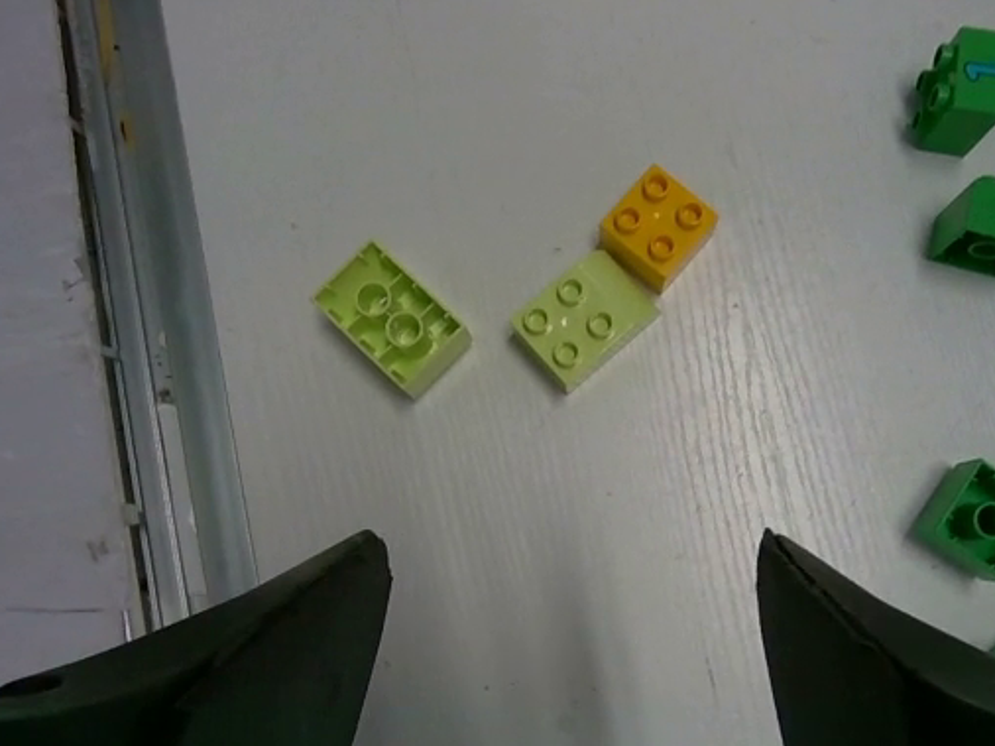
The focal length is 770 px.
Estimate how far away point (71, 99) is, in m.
0.30
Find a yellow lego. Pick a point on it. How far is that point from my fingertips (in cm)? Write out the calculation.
Where the fingertips would meet: at (571, 552), depth ≈ 14.9 cm
Yellow lego: at (657, 227), depth ≈ 28.1 cm
Ahead = object depth - fingertip depth = 28.1 - 14.9 = 13.2 cm
Right of the fingertips ≈ 2.6 cm
Down from the fingertips ≈ -10.4 cm
Distance = √(ahead² + right² + down²) = √(13.2² + 2.6² + (-10.4)²) = 17.0 cm
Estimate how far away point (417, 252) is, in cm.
29.7
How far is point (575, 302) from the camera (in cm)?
27.7
